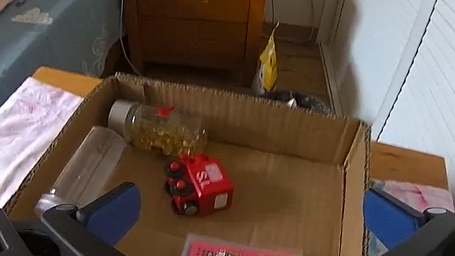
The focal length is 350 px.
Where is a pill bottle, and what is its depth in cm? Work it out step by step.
Location: (164, 130)
Opposite edges: (151, 150), (163, 107)
Size in the image = √((163 − 151)² + (150 − 107)²) = 45 px
Real size ≈ 4.2 cm
Distance = focal length × real size ÷ size in the image = 350 × 4.2 ÷ 45 = 32.7 cm
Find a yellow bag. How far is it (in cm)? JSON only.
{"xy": [268, 64], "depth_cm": 98.8}
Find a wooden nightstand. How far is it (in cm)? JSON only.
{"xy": [197, 7], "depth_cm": 108.0}
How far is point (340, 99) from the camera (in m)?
1.273
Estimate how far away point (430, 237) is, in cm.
7.3
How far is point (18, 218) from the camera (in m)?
0.211
